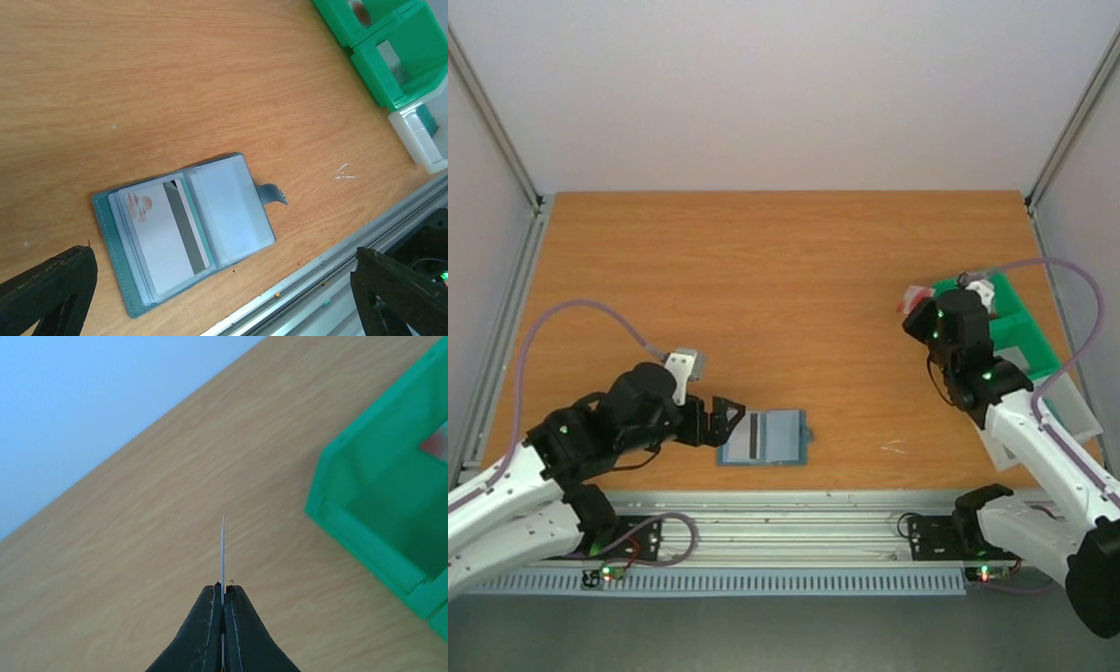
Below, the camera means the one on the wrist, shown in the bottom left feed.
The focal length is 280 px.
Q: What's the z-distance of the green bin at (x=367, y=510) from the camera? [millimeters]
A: about 260 mm
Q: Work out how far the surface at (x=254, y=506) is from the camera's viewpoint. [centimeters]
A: about 33.0 cm
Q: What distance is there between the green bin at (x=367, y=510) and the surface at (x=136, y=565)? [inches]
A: about 11.8 in
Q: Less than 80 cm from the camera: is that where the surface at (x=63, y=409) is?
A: yes
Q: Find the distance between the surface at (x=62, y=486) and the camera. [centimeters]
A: about 60.1 cm
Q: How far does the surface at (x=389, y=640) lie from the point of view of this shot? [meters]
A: about 0.214 m
